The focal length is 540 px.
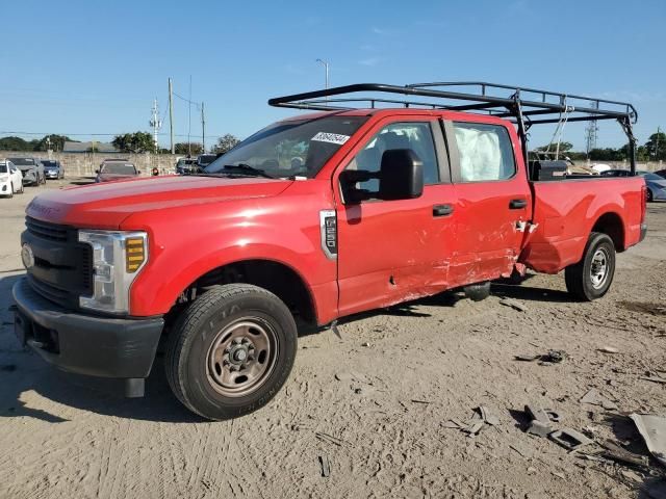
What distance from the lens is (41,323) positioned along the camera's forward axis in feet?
10.2

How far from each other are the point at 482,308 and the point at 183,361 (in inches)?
146

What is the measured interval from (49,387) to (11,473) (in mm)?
1077

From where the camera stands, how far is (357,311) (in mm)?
3979

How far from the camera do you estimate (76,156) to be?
50.7 meters

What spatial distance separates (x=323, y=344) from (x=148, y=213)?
2.18 meters

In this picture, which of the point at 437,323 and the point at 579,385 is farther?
the point at 437,323

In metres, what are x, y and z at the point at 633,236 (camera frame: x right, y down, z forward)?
(3.71, -0.16, 6.67)

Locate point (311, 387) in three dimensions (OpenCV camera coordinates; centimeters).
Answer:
(-15, 98, 382)

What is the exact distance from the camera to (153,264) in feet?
9.64

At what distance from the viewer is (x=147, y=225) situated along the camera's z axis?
9.61ft

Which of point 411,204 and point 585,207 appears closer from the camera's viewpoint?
point 411,204

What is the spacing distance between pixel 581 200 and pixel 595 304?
128 cm

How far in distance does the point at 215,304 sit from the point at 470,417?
1725 mm

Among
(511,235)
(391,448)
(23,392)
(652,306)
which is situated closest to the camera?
(391,448)

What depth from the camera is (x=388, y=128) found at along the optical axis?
4.21 m

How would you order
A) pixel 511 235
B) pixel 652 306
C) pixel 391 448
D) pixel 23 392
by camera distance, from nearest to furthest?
pixel 391 448
pixel 23 392
pixel 511 235
pixel 652 306

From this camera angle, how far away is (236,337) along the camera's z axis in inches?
131

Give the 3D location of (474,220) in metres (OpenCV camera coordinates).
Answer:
(1.21, -0.24, 4.62)

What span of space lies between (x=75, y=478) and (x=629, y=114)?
7267 millimetres

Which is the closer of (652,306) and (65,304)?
(65,304)

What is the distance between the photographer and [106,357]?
2.91 meters

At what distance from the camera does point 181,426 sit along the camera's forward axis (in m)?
3.27
